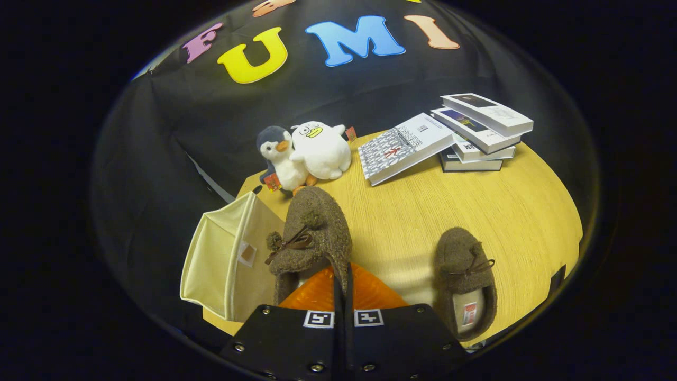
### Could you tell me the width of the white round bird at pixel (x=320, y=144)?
15.4 cm

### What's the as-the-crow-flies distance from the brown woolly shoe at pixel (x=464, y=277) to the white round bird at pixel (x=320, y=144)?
44.6 cm

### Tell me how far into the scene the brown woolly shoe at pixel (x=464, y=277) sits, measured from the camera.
16.4 cm

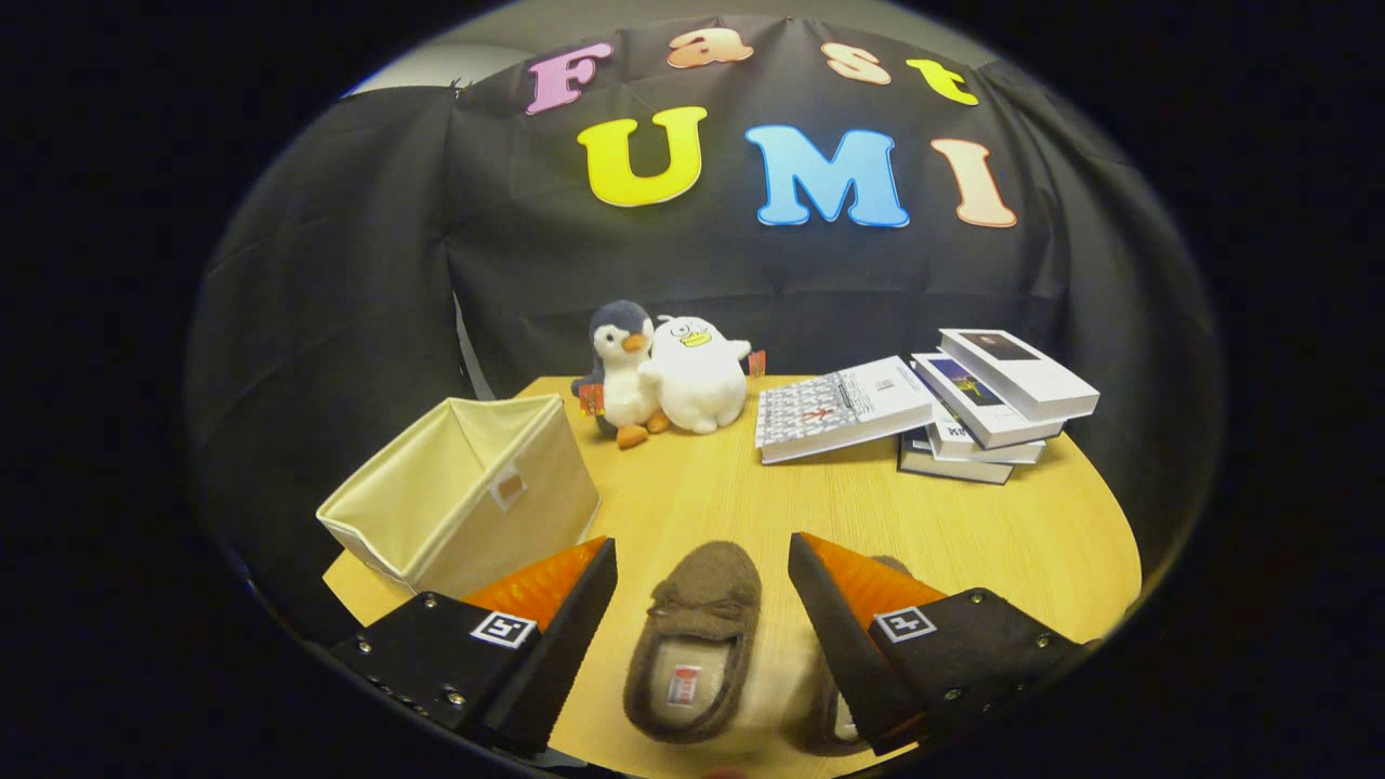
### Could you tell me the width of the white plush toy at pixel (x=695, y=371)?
16.0 cm

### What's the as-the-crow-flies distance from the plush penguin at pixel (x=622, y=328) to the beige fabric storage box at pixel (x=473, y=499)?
35.5 cm

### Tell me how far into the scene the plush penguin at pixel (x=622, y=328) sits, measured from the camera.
49.5 cm

